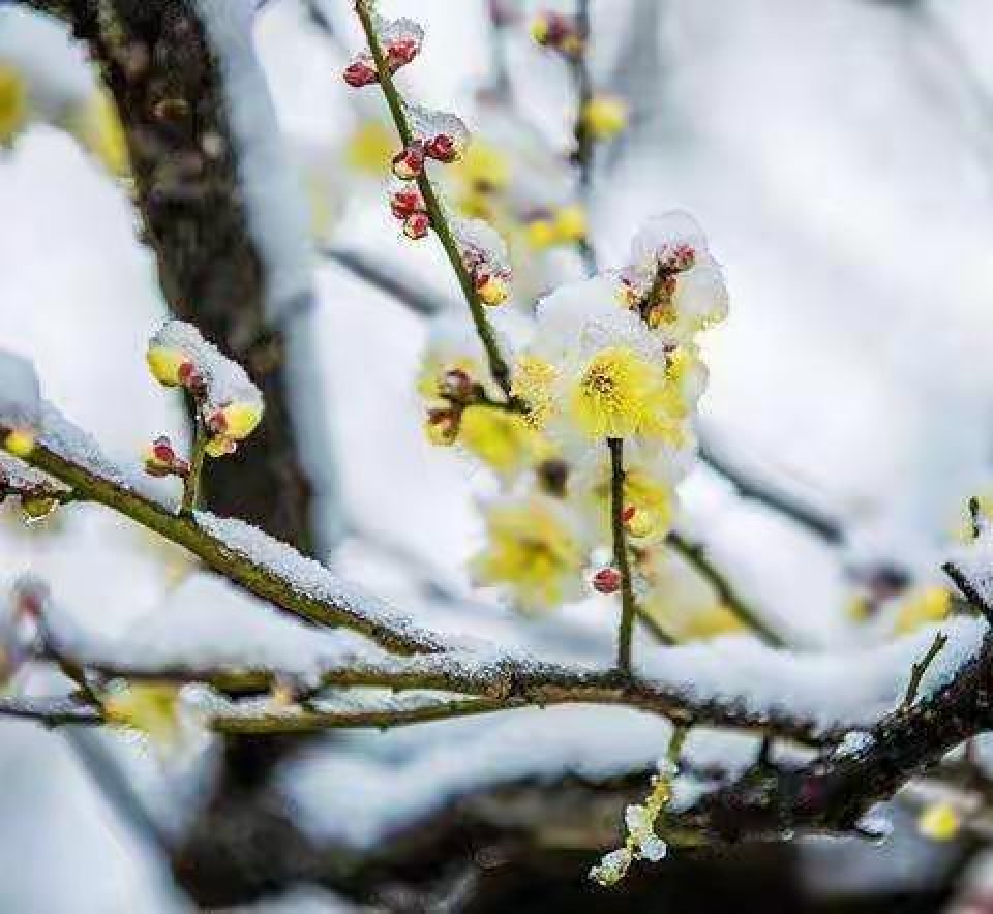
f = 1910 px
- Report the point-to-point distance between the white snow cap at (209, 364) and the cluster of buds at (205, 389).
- 5 millimetres
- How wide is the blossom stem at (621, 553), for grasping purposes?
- 2 millimetres
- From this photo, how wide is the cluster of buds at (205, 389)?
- 24 millimetres
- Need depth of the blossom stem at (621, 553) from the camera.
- 329 millimetres
